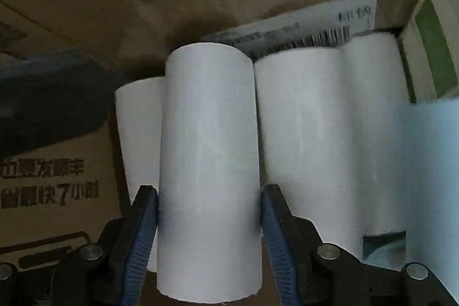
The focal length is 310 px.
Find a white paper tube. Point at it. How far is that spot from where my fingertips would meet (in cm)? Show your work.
Where the fingertips would meet: pixel (209, 196), depth ≈ 12.9 cm
White paper tube: pixel (209, 243), depth ≈ 10.2 cm
Ahead = object depth − fingertip depth = 10.2 − 12.9 = -2.7 cm
Right of the fingertips ≈ 0.0 cm
Down from the fingertips ≈ 1.0 cm
Total distance = √(ahead² + right² + down²) = √((-2.7)² + 0.0² + 1.0²) = 2.9 cm
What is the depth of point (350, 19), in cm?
12.3
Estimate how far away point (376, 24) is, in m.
0.128
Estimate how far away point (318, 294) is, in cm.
6.2
